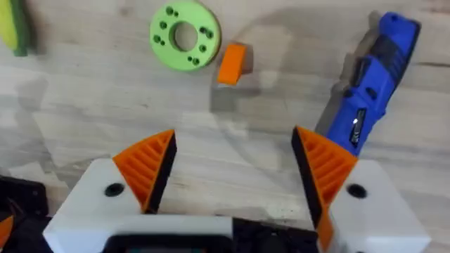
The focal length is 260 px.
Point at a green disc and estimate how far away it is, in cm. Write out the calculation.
Location: (188, 11)
Edges: (150, 35), (220, 35)
Apparent span = 220 - 150 = 70 px
Real span: about 9.0 cm
Distance = focal length * real span / apparent span = 260 * 9.0 / 70 = 33.4 cm
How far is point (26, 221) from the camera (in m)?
0.453
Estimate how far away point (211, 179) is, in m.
0.403
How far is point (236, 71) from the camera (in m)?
0.269
